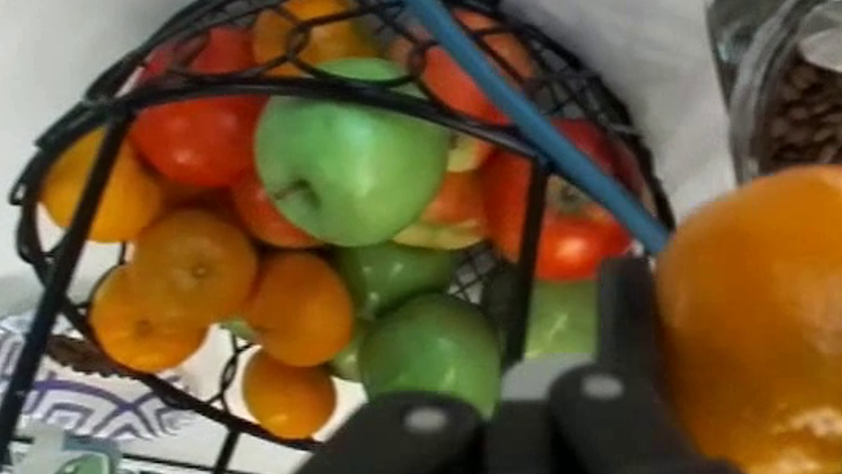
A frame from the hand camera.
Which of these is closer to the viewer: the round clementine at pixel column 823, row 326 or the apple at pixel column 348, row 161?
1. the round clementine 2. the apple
1. the round clementine
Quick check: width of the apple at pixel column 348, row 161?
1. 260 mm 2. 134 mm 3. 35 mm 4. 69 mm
4. 69 mm
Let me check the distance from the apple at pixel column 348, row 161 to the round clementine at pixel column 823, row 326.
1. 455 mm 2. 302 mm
2. 302 mm
